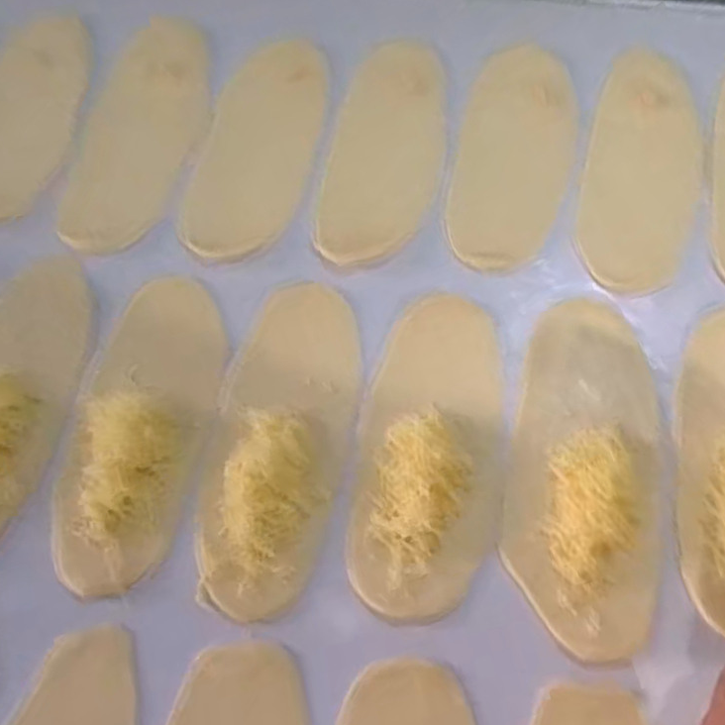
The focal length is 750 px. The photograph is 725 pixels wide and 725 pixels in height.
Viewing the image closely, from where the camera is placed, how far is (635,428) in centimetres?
49.6

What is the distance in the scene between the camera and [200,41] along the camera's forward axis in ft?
2.057

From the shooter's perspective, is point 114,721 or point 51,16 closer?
point 114,721

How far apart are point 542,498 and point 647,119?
12.71 inches

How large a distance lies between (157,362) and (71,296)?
0.283 ft

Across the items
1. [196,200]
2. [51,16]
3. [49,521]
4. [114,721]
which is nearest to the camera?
[114,721]

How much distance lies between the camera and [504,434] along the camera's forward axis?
494 millimetres

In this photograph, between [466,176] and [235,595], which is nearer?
[235,595]

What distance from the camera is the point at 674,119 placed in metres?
0.593

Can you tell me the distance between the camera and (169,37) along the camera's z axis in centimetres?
63.0

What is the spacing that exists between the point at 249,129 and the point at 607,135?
0.934 ft

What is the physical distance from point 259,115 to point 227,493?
0.303m

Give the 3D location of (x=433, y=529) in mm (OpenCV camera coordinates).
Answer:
(43, 103, 458)

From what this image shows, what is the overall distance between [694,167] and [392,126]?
0.783 feet

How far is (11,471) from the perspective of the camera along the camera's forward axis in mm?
481

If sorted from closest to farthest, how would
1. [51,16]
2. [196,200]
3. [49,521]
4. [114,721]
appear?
[114,721] → [49,521] → [196,200] → [51,16]

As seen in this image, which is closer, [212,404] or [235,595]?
[235,595]

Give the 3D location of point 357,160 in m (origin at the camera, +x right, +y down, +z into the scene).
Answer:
(-0.004, -0.157, 0.582)

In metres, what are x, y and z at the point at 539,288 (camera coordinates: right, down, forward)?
(0.127, -0.053, 0.535)

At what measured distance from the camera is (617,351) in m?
0.512

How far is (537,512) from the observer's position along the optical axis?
472 mm

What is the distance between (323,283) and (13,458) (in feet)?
0.781

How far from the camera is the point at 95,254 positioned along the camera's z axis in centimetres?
54.9
